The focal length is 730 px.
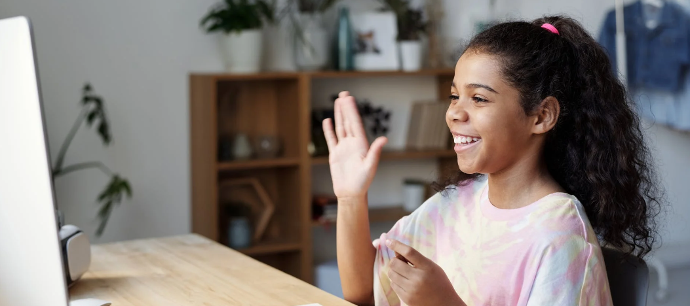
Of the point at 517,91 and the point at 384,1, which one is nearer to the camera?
the point at 517,91

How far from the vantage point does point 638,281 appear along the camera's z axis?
1146 millimetres

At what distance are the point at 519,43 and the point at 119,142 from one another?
7.58ft

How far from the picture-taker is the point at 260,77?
3152 mm

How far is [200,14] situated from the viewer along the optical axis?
3.25 metres

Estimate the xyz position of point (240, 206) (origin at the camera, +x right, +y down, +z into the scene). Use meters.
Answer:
(-0.48, 0.25, 3.32)

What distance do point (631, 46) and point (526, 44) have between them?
7.63ft

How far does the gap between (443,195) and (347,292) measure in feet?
0.89

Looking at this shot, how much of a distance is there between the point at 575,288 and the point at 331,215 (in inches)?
89.8

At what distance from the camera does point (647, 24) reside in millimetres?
3229

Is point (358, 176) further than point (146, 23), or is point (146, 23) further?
point (146, 23)

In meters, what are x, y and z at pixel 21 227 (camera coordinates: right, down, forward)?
(-0.32, 0.07, 0.71)

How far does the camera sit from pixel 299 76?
320 centimetres

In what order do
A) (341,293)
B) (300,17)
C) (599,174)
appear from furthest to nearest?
(300,17)
(341,293)
(599,174)

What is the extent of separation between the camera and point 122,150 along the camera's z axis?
316 centimetres

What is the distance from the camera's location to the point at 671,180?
3.41m

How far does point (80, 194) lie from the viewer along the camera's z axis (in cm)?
308

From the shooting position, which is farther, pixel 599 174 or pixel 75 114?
pixel 75 114

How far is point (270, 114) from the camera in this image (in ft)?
11.3

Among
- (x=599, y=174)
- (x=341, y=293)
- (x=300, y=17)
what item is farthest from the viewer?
(x=300, y=17)

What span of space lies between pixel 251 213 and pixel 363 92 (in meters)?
0.83

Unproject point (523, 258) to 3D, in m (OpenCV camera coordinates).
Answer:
(0.29, 0.17, 1.17)

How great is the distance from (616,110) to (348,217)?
1.69ft
